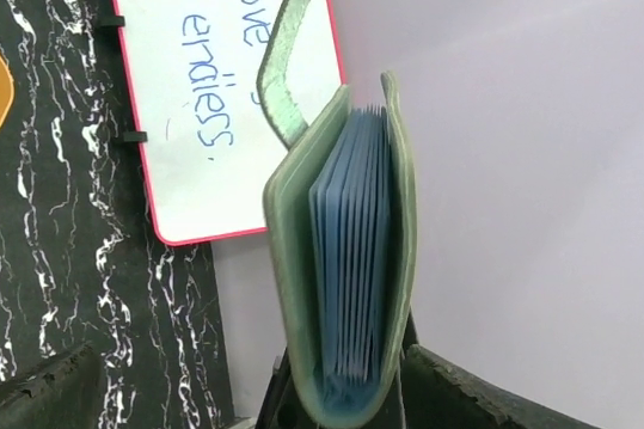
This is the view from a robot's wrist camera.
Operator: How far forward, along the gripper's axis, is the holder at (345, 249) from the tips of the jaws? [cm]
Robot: 0.6 cm
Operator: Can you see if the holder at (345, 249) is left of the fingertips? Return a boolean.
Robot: false
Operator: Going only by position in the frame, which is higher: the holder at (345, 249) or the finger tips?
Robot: the holder at (345, 249)
